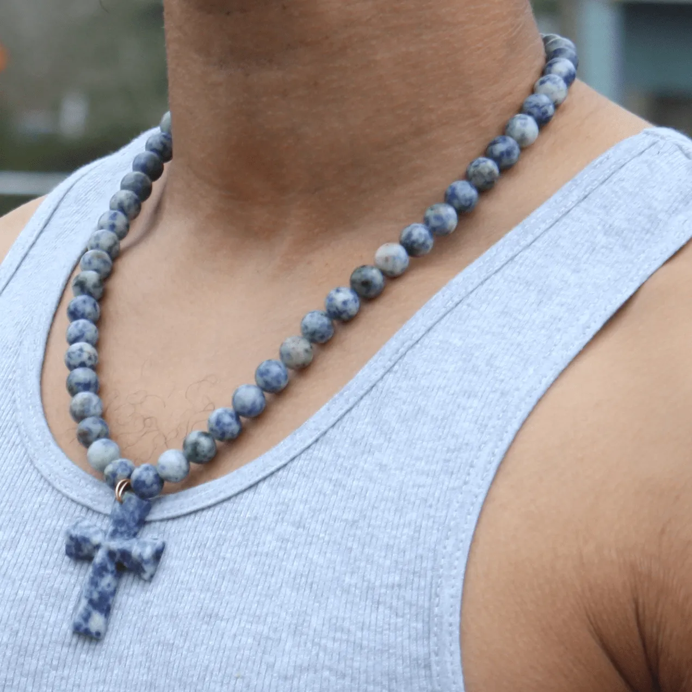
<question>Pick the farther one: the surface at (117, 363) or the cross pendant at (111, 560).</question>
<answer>For the surface at (117, 363) versus the cross pendant at (111, 560), the deeper object is the surface at (117, 363).</answer>
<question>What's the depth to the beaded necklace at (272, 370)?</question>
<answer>The beaded necklace at (272, 370) is at a depth of 0.427 m.</answer>
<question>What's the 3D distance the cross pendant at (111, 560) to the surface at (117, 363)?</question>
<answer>Straight-line distance, the cross pendant at (111, 560) to the surface at (117, 363): 0.081 m.</answer>
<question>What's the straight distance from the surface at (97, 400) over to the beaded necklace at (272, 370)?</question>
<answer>The beaded necklace at (272, 370) lies at a distance from the surface at (97, 400) of about 0.056 m.</answer>
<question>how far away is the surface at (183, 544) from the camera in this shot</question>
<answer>The depth at the surface at (183, 544) is 0.402 m.</answer>
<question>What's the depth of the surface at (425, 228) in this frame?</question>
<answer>Measured from the camera, the surface at (425, 228) is 0.438 m away.</answer>
